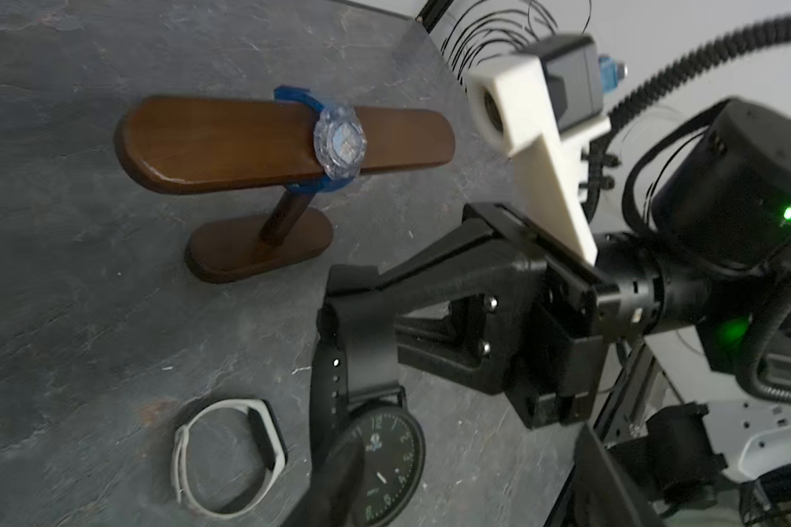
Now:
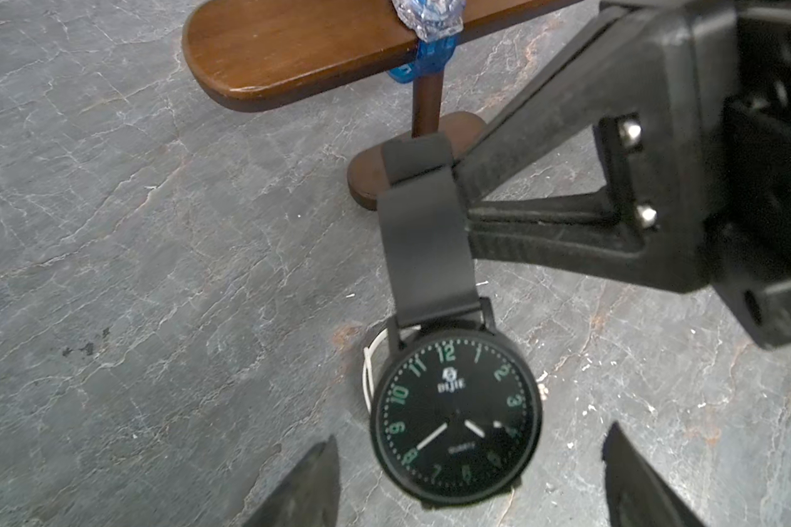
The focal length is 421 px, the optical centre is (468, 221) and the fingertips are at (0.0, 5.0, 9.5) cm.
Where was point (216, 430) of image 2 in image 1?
out of view
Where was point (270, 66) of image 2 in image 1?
[202, 166]
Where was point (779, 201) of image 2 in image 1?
[549, 354]
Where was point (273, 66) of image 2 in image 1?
[204, 167]
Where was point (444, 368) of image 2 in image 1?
[372, 434]
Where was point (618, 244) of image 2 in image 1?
[464, 361]
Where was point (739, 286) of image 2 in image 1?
[523, 394]
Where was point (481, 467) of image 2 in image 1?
[378, 507]
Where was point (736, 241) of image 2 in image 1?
[525, 369]
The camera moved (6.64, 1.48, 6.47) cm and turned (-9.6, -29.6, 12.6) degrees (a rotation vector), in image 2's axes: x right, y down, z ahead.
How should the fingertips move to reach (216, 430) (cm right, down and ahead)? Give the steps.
Same point in image 1: out of view, so can't triangulate
Estimated depth ≈ 24.4 cm
Right of the camera ≈ -14.6 cm
Down from the camera ≈ 11.4 cm
From the fingertips = (right, down, depth) - fingertips = (-14.6, 11.4, 24.4) - (0.0, 5.0, 9.5) = (-14.6, 6.4, 14.9) cm
Would the fingertips close on that exact spot? no
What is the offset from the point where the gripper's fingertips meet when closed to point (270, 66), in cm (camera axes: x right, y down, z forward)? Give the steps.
Same point in image 1: (202, 166)
Lens distortion: small
Without the rotation = (202, 166) rotated by (9.6, 29.6, -12.6) degrees = (433, 136)
Disparity in x = 433 - 270 = 163 px
Pixels from centre = 433 - 468 = -35 px
Depth = (focal length · move right - pixels from centre · move ahead) / disparity = (421 · 6.64 - (-35) · 6.47) / 163 = (2795.44 - (-226.45)) / 163 = 3021.89 / 163 = 18.5 cm
Right of the camera ≈ -8.7 cm
Down from the camera ≈ -6.4 cm
From the fingertips = (right, down, depth) - fingertips = (-8.7, -6.4, 18.5) - (0.0, 5.0, 9.5) = (-8.7, -11.4, 9.0) cm
Would the fingertips close on that exact spot? no
